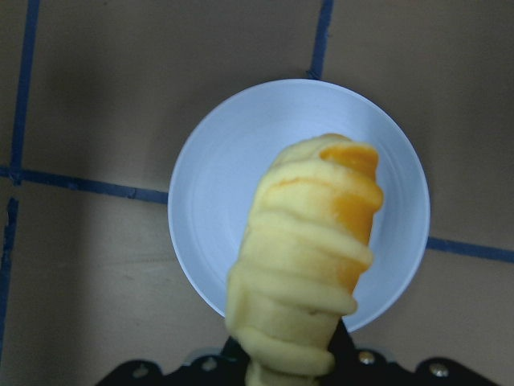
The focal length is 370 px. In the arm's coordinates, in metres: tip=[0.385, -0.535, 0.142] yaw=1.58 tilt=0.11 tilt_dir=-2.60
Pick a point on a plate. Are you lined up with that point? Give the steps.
Plate: at (230, 149)
Spot straight below the gripper: (287, 330)
Gap right in the image ≈ -0.041 m
Gap up in the image ≈ 0.094 m
Image right, in the arm's axes = (cos(yaw), sin(yaw)) = (cos(1.58), sin(1.58)) = (-0.009, 1.000)
Image up, in the arm's axes = (-sin(yaw), cos(yaw)) = (-1.000, -0.009)
Move = gap right × image right + gap up × image up = -0.041 × (-0.009, 1.000) + 0.094 × (-1.000, -0.009) = (-0.094, -0.042) m
Target = tip + move = (0.385, -0.535) + (-0.094, -0.042) = (0.291, -0.577) m
Length of the move = √((-0.094)² + (-0.042)²) = 0.103 m
Lined up (within 0.02 m)? 0.103 ≥ 0.02, so no
